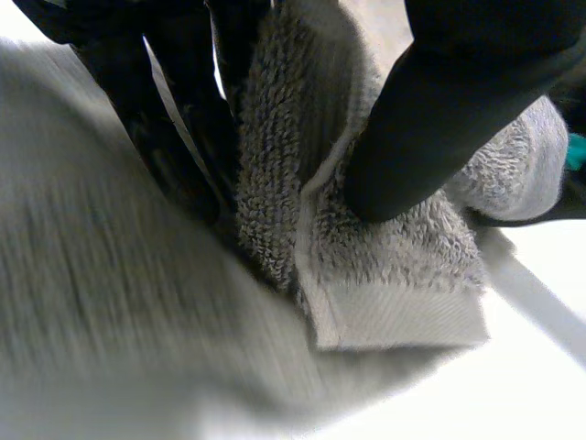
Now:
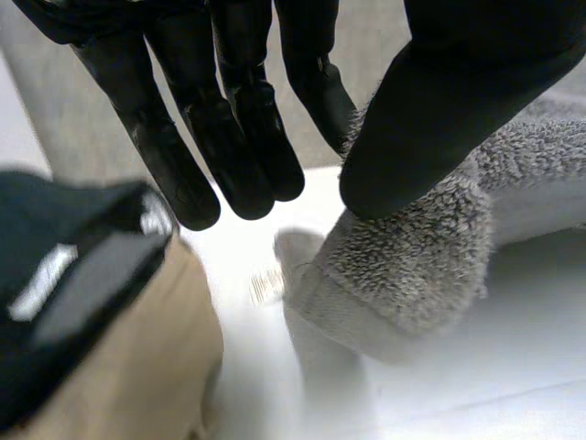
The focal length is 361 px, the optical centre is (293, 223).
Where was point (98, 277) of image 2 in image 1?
out of view
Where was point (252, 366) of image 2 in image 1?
out of view
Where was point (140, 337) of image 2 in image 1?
out of view
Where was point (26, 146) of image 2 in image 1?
out of view
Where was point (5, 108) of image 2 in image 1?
out of view
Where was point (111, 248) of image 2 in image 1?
out of view
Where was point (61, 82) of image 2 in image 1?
out of view
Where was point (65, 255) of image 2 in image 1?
out of view
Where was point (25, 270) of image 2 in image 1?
out of view
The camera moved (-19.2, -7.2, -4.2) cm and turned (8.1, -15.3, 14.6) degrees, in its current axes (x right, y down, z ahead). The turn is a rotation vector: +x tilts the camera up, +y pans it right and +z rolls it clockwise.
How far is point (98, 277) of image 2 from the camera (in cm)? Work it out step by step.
In image 1: out of view, so can't triangulate
Depth ~ 26.6 cm
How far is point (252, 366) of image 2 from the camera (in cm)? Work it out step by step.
In image 1: out of view, so can't triangulate
Depth ~ 29.5 cm
